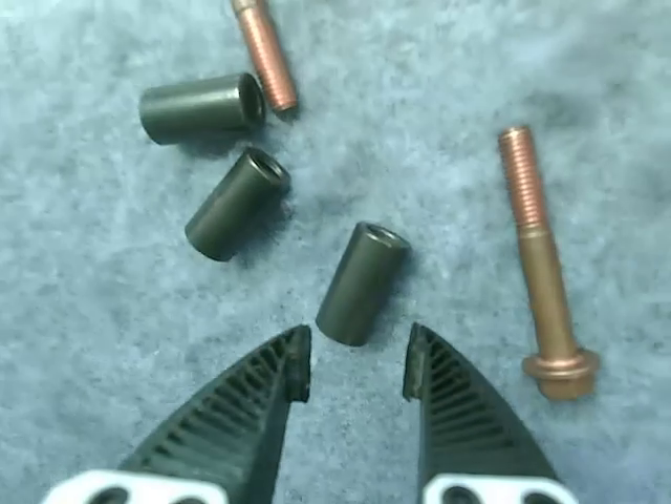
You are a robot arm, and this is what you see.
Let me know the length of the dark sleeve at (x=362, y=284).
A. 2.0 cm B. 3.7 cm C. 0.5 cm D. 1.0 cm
B.
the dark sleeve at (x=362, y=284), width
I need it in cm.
1.7 cm
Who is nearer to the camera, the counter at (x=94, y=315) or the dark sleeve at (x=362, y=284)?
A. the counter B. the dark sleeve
B.
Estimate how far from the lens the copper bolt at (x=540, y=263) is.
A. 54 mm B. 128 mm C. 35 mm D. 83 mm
B.
